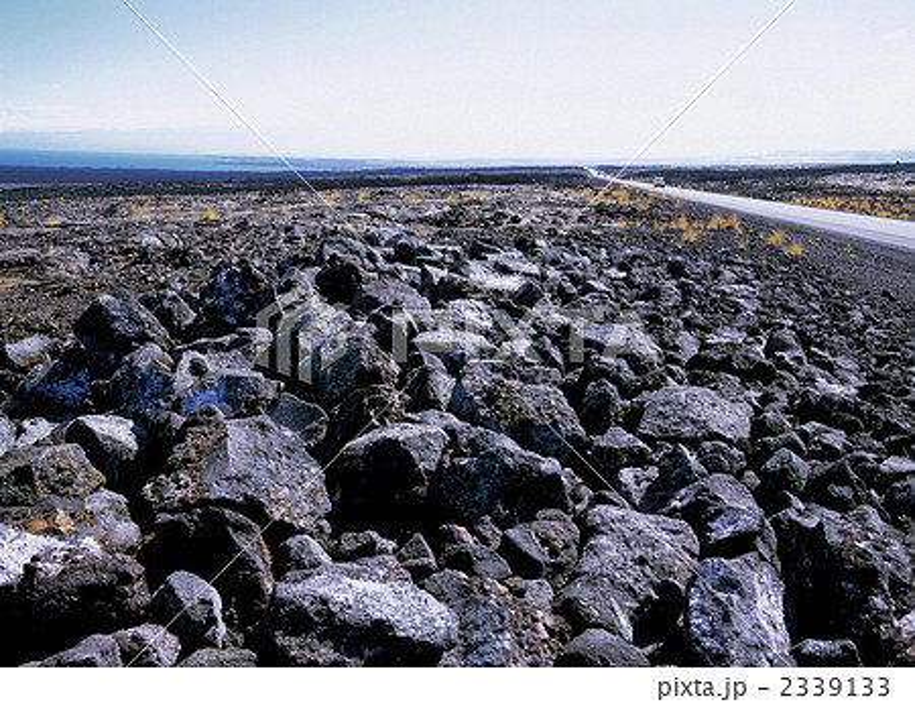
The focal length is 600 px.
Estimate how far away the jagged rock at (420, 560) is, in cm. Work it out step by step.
Edges: (406, 540), (428, 576)
Physical span ≈ 21.2 cm
Apparent span = √((428 − 406)² + (576 − 540)²) = 42 px
Depth = focal length × physical span ÷ apparent span = 600 × 21.2 ÷ 42 = 302.9 cm
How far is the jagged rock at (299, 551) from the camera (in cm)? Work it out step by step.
Edges: (275, 562), (329, 556)
Physical span ≈ 26.4 cm
Apparent span = √((329 − 275)² + (562 − 556)²) = 54 px
Depth = focal length × physical span ÷ apparent span = 600 × 26.4 ÷ 54 = 293.3 cm
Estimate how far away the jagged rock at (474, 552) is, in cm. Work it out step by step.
Edges: (441, 545), (511, 569)
Physical span ≈ 37.3 cm
Apparent span = √((511 − 441)² + (569 − 545)²) = 74 px
Depth = focal length × physical span ÷ apparent span = 600 × 37.3 ÷ 74 = 302.4 cm
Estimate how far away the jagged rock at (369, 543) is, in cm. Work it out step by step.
Edges: (334, 550), (397, 546)
Physical span ≈ 32.8 cm
Apparent span = √((397 − 334)² + (550 − 546)²) = 63 px
Depth = focal length × physical span ÷ apparent span = 600 × 32.8 ÷ 63 = 312.4 cm
